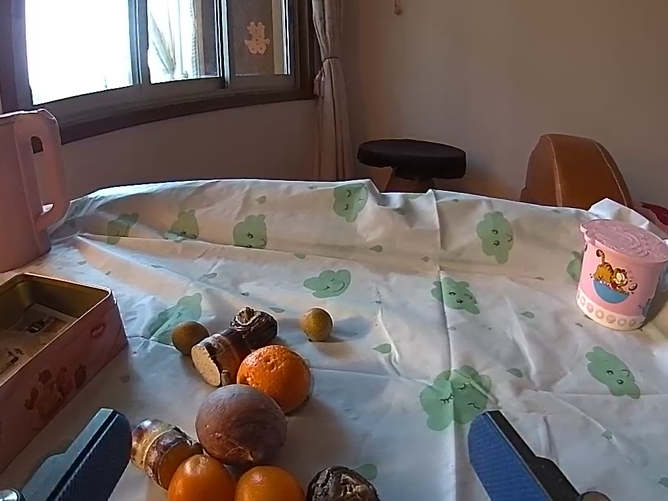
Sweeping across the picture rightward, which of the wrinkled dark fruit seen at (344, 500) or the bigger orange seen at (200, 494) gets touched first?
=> the bigger orange
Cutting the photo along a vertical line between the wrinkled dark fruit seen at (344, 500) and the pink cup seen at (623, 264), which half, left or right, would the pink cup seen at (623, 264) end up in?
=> right
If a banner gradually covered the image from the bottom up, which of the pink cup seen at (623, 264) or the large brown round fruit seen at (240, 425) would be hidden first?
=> the large brown round fruit
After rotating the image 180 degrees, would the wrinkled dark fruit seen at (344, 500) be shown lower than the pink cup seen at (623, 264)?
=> no
